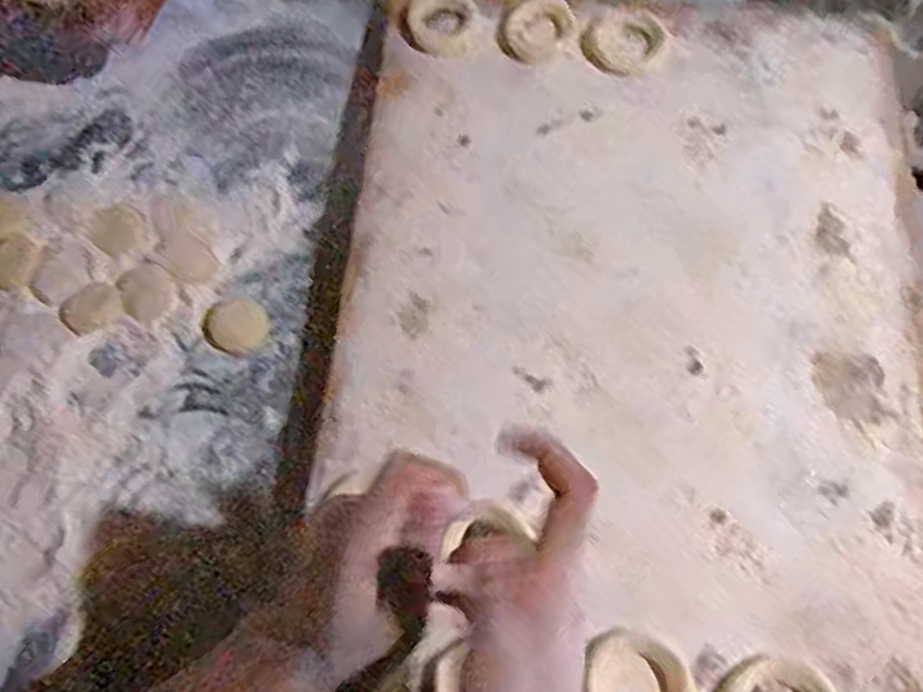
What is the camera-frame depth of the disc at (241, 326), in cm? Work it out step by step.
Edges: (203, 326), (271, 326)
Physical span parallel to the image plane ~ 5.1 cm
Span in the image = 271 - 203 = 68 px
Focal length ~ 770 px
Distance = focal length * physical span / span in the image = 770 * 5.1 / 68 = 57.7 cm
